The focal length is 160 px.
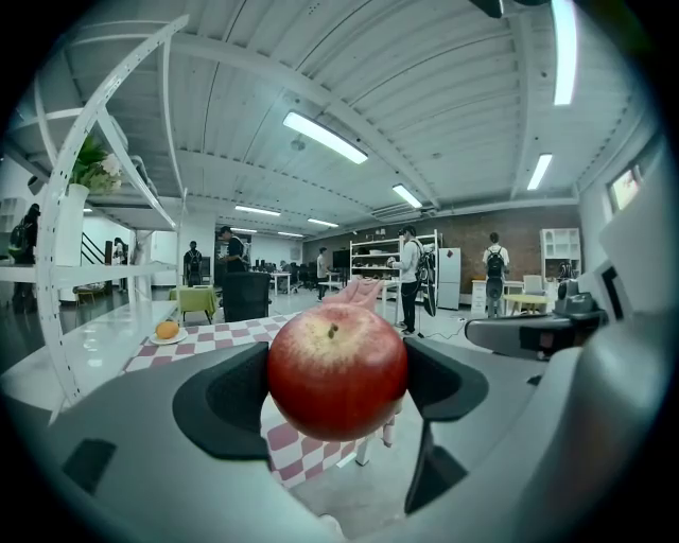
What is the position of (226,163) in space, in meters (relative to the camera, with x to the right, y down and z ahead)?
(-1.996, -1.856, 2.215)

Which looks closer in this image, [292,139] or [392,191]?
[292,139]

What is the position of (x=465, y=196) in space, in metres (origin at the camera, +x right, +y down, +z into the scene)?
(3.414, -1.912, 3.442)

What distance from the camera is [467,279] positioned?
369.4cm

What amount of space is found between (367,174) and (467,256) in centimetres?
344.3

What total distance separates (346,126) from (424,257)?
201.4cm

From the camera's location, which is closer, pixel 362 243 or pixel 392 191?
pixel 392 191

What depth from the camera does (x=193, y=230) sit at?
3750 mm

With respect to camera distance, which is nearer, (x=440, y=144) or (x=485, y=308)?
(x=440, y=144)

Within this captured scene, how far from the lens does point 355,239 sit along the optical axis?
6065 mm

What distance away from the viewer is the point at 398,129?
5.787 ft

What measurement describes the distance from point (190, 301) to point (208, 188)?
2809mm

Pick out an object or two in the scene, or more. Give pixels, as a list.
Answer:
- apple [336, 370]

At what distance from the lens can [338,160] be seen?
2.597m

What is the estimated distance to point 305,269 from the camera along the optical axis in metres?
6.264

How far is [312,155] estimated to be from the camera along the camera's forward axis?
95.99 inches

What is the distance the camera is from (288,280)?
5.317 m

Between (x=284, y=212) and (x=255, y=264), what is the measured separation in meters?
2.163
